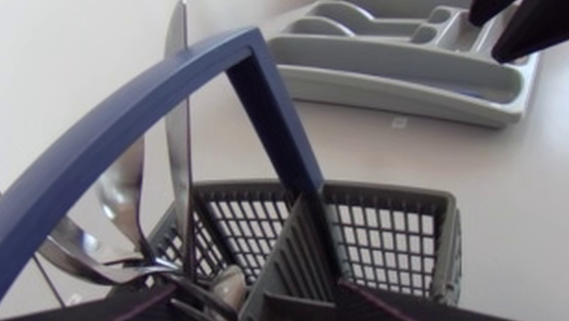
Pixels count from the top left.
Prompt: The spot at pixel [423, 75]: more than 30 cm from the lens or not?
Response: yes

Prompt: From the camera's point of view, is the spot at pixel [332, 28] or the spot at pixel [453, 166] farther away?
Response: The spot at pixel [332, 28], by depth.

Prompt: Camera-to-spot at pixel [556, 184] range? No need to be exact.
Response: 30 cm from the camera.

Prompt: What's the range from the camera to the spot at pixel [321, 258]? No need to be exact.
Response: It's 22 cm away.

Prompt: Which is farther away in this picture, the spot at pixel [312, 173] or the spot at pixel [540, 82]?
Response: My answer is the spot at pixel [540, 82].

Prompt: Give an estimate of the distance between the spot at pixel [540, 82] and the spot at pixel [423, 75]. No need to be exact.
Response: That's roughly 14 cm.

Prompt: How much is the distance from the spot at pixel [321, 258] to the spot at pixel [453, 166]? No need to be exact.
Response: My estimate is 20 cm.

